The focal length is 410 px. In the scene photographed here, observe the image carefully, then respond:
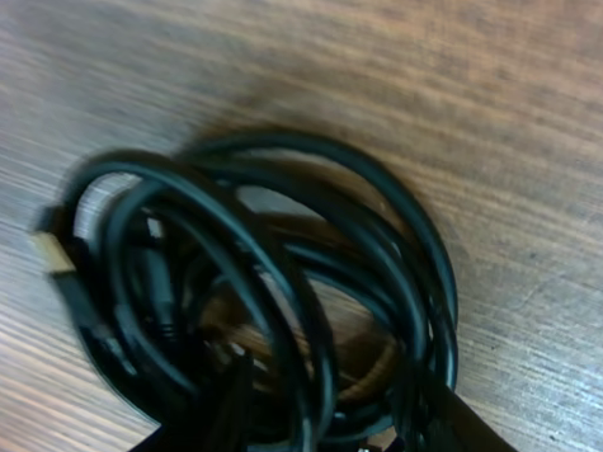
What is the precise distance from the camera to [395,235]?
10.6cm

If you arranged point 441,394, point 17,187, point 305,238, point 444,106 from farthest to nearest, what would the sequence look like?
point 17,187 > point 305,238 > point 444,106 > point 441,394

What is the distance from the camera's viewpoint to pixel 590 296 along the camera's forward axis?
4.01 inches

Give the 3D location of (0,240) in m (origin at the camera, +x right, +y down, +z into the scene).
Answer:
(-0.113, 0.005, 0.162)

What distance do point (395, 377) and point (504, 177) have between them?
0.07 m

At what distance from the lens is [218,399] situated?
72mm

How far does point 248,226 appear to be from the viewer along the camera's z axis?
0.09 metres

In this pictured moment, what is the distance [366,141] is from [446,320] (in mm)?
51

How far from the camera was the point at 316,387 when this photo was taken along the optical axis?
0.09 m

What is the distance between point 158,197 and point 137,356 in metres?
0.05

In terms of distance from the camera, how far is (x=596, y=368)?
0.11 m

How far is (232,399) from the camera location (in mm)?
76

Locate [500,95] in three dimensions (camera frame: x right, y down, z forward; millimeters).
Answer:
(46, -30, 91)

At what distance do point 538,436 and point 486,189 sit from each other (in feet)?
0.27

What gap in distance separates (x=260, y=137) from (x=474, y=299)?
0.07m

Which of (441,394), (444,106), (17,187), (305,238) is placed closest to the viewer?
(441,394)

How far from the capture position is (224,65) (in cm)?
10.9

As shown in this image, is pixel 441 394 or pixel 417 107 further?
pixel 417 107

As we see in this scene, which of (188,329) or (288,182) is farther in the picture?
(188,329)

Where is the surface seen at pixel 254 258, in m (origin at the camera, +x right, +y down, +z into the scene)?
(-0.011, 0.007, 0.095)

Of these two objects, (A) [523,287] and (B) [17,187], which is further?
(B) [17,187]

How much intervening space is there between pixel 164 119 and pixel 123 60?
19 millimetres

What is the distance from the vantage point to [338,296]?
0.12 m
